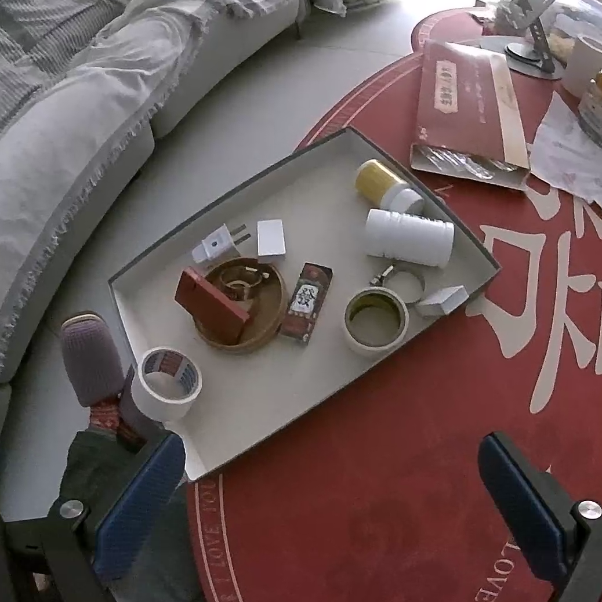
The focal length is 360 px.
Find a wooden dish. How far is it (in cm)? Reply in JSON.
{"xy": [254, 305], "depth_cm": 28.4}
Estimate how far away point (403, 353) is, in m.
0.279
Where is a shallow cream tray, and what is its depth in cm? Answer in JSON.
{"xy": [269, 416], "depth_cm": 27.2}
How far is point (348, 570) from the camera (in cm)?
23.0
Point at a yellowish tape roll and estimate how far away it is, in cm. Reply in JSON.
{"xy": [377, 320], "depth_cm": 27.7}
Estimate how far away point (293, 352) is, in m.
0.285
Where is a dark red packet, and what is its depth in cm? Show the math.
Pixel: (307, 303)
Edge pixels: (293, 339), (320, 265)
Size in pixels = √((320 - 293)² + (339 - 265)²) = 79 px
Physical size ≈ 6.6 cm
Depth = focal length × physical size / size in pixels = 360 × 6.6 / 79 = 30.1 cm
